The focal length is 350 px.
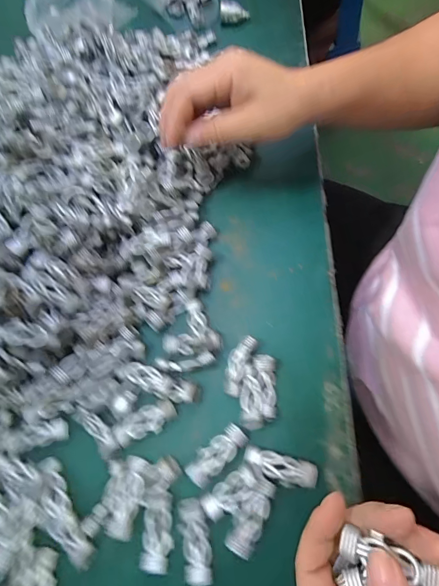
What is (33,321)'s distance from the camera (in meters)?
0.275

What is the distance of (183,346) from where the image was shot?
0.973ft

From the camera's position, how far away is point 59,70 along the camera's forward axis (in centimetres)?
33.7

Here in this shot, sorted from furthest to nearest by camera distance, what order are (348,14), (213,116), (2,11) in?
(348,14)
(2,11)
(213,116)

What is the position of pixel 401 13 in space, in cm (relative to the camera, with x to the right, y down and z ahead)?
(80.6, -123.2, 139.6)

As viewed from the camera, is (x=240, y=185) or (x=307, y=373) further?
(x=240, y=185)

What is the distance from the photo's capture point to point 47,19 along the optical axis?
1.388ft

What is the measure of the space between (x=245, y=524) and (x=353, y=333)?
215 millimetres

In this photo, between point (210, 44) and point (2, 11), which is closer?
point (210, 44)

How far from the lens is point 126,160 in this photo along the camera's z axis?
30.5 cm

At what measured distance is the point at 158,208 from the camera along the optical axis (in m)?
0.307

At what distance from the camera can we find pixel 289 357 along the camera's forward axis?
288mm

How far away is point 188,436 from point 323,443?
0.325 ft

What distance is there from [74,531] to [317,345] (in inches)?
8.47

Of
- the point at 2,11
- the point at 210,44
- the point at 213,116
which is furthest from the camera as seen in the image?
the point at 2,11

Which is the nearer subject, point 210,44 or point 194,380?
point 194,380

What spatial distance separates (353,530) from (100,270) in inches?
9.78

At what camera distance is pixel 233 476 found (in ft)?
0.856

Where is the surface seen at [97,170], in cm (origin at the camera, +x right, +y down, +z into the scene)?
(-10.6, -10.7, 30.0)

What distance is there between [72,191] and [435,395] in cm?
29.7

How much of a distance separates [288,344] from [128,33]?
0.402 metres

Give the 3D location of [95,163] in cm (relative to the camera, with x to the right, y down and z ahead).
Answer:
(-10.7, -11.3, 29.9)

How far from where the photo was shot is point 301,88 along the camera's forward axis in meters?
0.252
